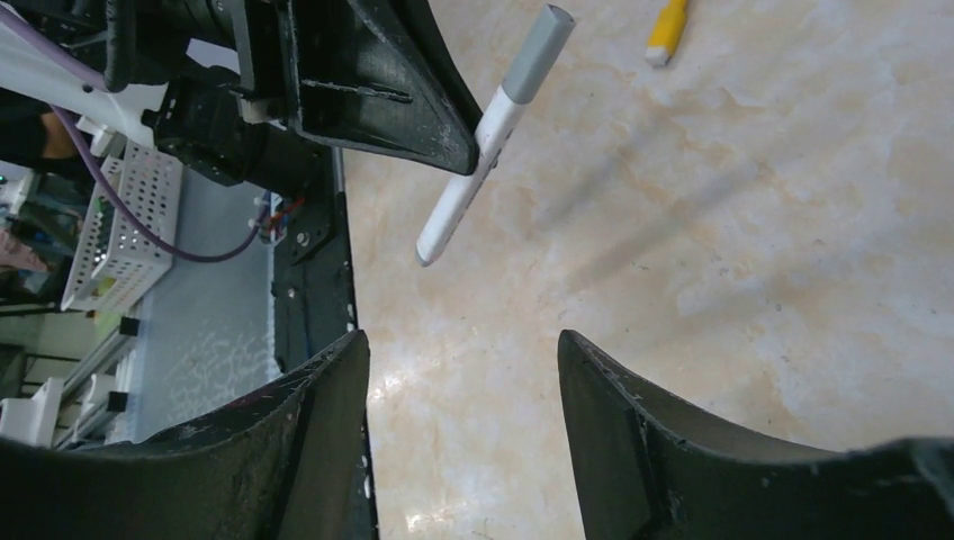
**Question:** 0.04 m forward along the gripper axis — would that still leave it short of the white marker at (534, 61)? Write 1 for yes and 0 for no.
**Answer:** 1

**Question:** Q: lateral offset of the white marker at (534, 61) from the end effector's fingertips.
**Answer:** Right by 0.023 m

